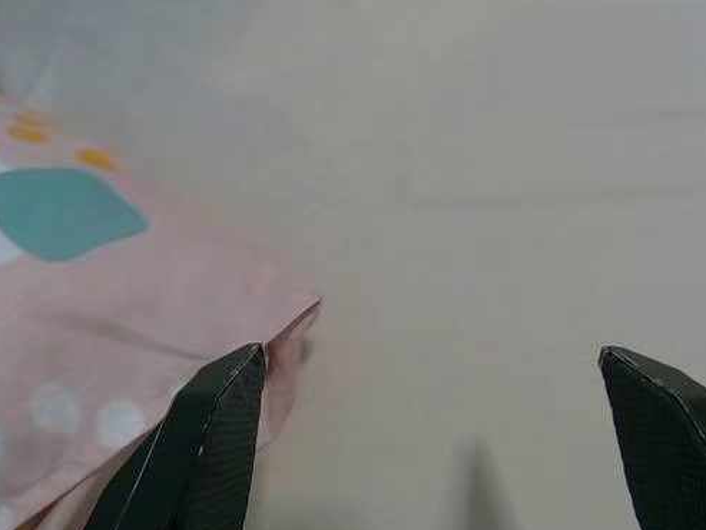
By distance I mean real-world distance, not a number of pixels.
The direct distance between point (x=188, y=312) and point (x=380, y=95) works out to 0.21 m.
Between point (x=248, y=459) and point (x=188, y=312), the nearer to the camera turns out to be point (x=248, y=459).
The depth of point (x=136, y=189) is 0.21 m.
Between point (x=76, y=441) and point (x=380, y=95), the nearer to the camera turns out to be point (x=76, y=441).
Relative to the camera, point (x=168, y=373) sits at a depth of 0.16 m.
